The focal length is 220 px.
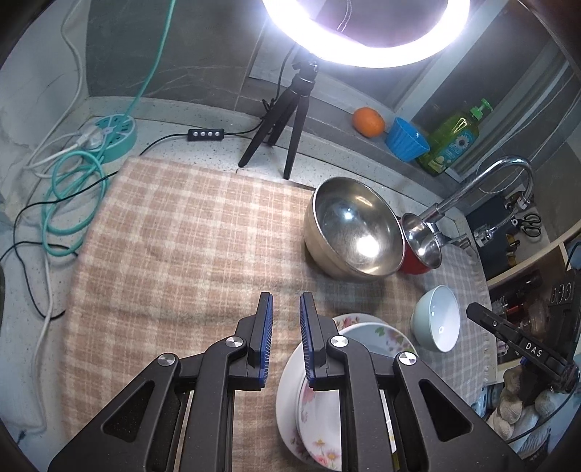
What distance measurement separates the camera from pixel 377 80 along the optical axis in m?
0.415

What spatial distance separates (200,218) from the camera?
263mm

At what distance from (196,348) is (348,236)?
23.8cm

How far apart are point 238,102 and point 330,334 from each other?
418mm

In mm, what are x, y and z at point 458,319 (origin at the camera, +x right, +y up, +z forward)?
(298, -136, 284)

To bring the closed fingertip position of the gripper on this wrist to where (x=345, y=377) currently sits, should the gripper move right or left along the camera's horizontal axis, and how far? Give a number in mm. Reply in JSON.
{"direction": "right", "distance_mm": 20}

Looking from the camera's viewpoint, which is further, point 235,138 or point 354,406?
point 235,138

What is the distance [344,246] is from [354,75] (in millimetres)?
426

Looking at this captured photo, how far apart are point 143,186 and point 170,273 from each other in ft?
0.428

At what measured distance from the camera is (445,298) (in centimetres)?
30.1

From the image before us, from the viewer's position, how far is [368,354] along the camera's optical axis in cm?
7.0

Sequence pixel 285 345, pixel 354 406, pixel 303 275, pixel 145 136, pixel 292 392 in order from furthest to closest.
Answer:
pixel 145 136 > pixel 303 275 > pixel 285 345 > pixel 292 392 > pixel 354 406

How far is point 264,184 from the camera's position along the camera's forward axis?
32.8 cm

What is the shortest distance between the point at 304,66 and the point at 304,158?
0.734 ft

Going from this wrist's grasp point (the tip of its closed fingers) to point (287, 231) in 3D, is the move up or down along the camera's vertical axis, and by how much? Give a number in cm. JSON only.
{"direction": "up", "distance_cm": 4.8}

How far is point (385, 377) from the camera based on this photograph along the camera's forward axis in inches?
2.47

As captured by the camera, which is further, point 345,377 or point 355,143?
point 355,143

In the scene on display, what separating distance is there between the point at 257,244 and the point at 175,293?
11.5cm

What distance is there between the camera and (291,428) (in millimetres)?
157

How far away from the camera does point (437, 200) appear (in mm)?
568

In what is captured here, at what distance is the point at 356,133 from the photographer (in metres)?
0.430

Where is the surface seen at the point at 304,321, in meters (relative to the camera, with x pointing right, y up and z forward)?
(0.008, -0.036, 0.094)

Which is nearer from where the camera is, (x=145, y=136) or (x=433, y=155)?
(x=145, y=136)

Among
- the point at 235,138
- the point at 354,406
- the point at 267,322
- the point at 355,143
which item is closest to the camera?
the point at 354,406

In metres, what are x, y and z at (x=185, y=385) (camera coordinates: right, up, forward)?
(-0.037, -0.053, 0.062)

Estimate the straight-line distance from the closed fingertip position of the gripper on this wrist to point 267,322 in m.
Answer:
0.037

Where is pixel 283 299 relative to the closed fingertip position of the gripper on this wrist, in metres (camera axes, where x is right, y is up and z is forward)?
(-0.003, -0.034, 0.122)
